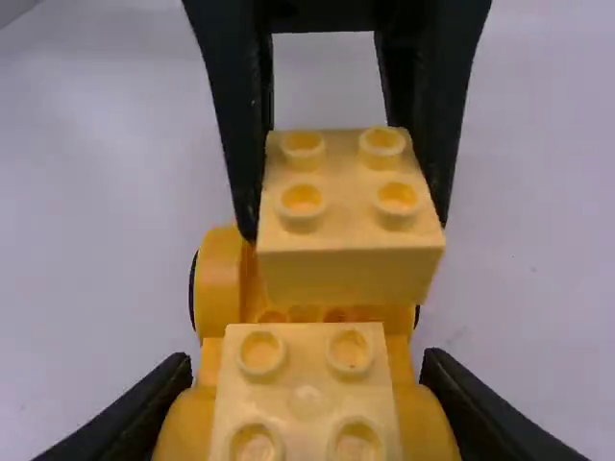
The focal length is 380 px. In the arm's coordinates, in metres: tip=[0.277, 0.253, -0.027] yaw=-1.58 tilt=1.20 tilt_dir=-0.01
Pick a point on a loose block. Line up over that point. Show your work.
Loose block: pixel (352, 274)
Where the gripper would land: (311, 372)
Error right in the picture ≈ 0.008 m
Error up in the picture ≈ 0.003 m
Picture right, in the arm's axes = (cos(yaw), sin(yaw)) = (cos(-1.58), sin(-1.58)) = (-0.009, -1.000)
Picture up, in the arm's axes = (-sin(yaw), cos(yaw)) = (1.000, -0.009)
Move = error right * picture right + error up * picture up = 0.008 * (-0.009, -1.000) + 0.003 * (1.000, -0.009) = (0.003, -0.008) m
Target = tip + move = (0.277, 0.253) + (0.003, -0.008) = (0.280, 0.245) m
Distance to move = sqrt(0.003^2 + (-0.008)^2) = 0.009 m
Lined up before the move (within 0.02 m)? 0.009 < 0.02, so yes
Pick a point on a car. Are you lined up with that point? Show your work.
Car: pixel (220, 283)
Where the gripper would land: (311, 372)
Error right in the picture ≈ -0.021 m
Error up in the picture ≈ 0.014 m
Picture right, in the arm's axes = (cos(yaw), sin(yaw)) = (cos(-1.58), sin(-1.58)) = (-0.009, -1.000)
Picture up, in the arm's axes = (-sin(yaw), cos(yaw)) = (1.000, -0.009)
Move = error right * picture right + error up * picture up = -0.021 * (-0.009, -1.000) + 0.014 * (1.000, -0.009) = (0.014, 0.021) m
Target = tip + move = (0.277, 0.253) + (0.014, 0.021) = (0.291, 0.274) m
Distance to move = sqrt(0.014^2 + 0.021^2) = 0.025 m
Lined up (within 0.02 m)? 0.025 >= 0.02, so no
